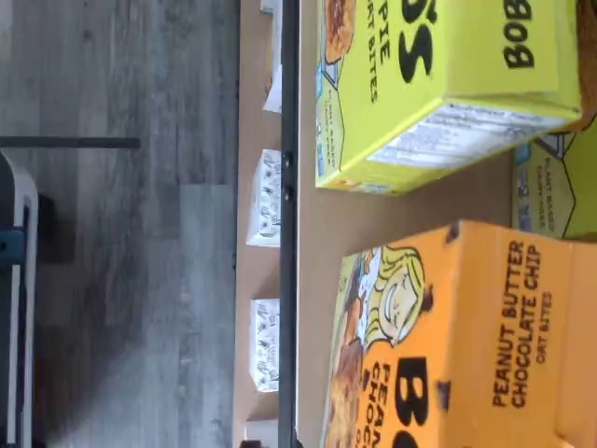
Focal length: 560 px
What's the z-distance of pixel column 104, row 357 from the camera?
96.5 cm

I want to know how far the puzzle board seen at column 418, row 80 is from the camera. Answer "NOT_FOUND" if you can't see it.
NOT_FOUND

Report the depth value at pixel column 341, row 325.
27.8 cm

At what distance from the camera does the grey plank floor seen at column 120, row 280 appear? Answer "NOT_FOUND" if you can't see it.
98.5 cm

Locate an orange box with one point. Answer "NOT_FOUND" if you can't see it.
column 465, row 345

